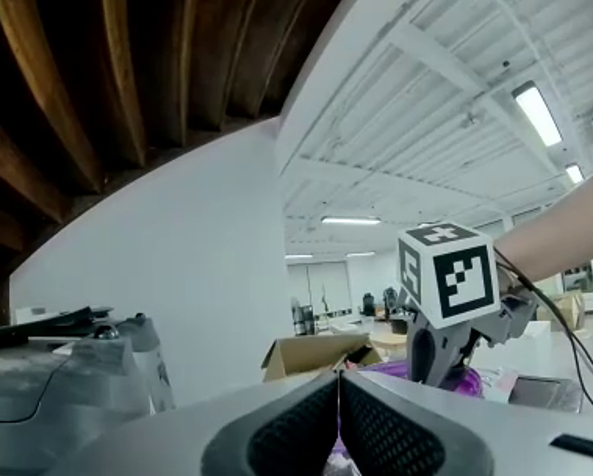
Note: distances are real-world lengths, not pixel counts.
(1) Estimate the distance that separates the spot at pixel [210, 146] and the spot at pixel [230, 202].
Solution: 0.41 m.
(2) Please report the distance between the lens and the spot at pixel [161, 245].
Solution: 1.34 m.
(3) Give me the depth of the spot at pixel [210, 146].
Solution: 1.55 m.
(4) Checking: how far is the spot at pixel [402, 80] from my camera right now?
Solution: 1.64 m.
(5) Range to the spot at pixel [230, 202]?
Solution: 1.61 m.
